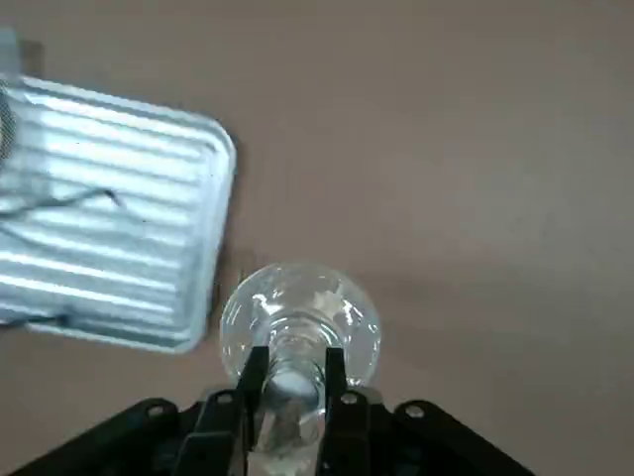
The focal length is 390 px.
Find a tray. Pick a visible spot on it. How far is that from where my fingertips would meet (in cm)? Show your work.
Where the fingertips would meet: at (298, 368), depth: about 15.6 cm
Tray: at (124, 267), depth: about 32.3 cm
Forward = object depth - fingertip depth = 32.3 - 15.6 = 16.7 cm
Right of the fingertips: about -15.6 cm
Down from the fingertips: about -3.1 cm
Distance = sqrt(forward^2 + right^2 + down^2) = sqrt(16.7^2 + (-15.6)^2 + (-3.1)^2) = 23.1 cm
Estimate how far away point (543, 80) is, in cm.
32.6
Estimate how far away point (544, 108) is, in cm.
33.0
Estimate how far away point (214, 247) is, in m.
0.320
